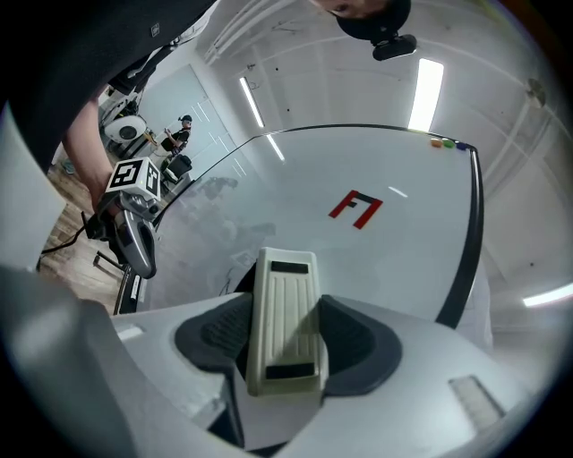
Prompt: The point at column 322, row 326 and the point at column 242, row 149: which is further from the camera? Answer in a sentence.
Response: Between the point at column 322, row 326 and the point at column 242, row 149, the one lying at greater depth is the point at column 242, row 149.

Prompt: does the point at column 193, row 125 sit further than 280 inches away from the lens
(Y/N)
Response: N

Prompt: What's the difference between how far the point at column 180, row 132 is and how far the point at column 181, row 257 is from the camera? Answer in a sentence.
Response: Relative to the point at column 181, row 257, the point at column 180, row 132 is further back by 75.1 inches.

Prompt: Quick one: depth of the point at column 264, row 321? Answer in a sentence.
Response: Along the camera's viewing axis, the point at column 264, row 321 is 3.3 inches out.

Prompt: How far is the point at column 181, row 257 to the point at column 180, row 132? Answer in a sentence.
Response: The vector from the point at column 181, row 257 to the point at column 180, row 132 has a length of 142.5 inches.

